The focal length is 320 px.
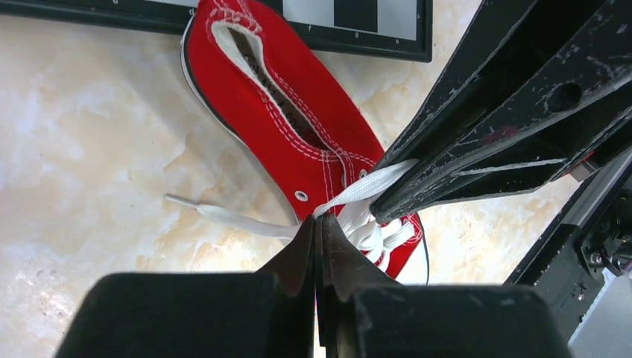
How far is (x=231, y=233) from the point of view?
0.217 metres

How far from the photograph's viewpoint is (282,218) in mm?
232

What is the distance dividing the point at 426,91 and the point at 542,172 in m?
0.159

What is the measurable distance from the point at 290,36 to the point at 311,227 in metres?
0.099

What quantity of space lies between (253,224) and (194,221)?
0.038 metres

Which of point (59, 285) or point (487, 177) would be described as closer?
point (487, 177)

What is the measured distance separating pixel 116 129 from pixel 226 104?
0.079 meters

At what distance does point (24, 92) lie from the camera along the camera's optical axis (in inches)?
6.40

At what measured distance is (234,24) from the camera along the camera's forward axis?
117mm

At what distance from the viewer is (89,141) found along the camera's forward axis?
177 millimetres

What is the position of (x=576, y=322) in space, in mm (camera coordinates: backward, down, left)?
(-422, 190, -339)

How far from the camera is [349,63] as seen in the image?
0.802 feet

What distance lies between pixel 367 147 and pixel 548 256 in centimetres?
35.3

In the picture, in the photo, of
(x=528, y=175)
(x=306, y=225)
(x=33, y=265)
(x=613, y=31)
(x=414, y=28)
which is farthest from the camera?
(x=414, y=28)

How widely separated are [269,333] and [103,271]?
20.0 cm

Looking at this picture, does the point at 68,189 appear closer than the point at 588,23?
No

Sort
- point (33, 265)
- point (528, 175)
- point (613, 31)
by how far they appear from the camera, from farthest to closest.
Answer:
1. point (33, 265)
2. point (528, 175)
3. point (613, 31)

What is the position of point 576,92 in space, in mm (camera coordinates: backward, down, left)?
(-95, -26, -76)

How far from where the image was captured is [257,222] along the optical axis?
0.223m

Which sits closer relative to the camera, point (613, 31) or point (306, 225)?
point (613, 31)

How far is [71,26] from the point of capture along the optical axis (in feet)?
0.552

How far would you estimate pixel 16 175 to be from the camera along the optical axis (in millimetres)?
164

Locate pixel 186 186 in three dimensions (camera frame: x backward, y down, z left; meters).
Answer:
(-0.202, 0.005, 0.084)
